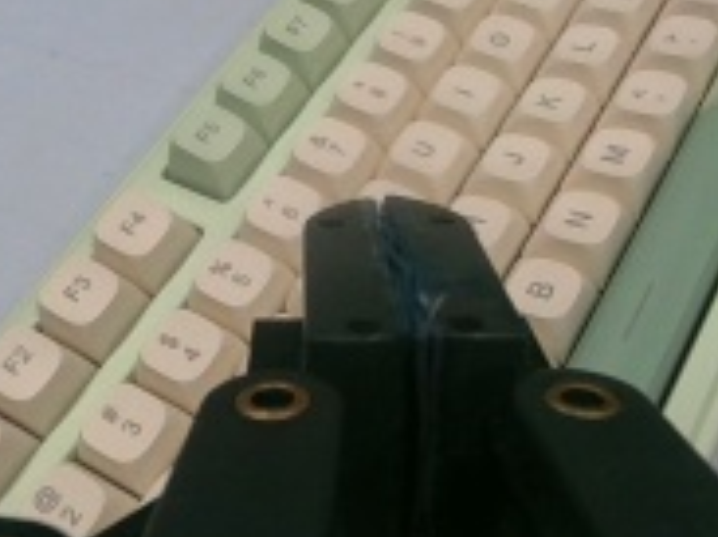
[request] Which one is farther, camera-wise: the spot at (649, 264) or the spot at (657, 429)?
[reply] The spot at (649, 264)
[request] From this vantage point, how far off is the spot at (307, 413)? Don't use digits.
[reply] Eight centimetres
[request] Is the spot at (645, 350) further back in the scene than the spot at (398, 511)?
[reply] Yes
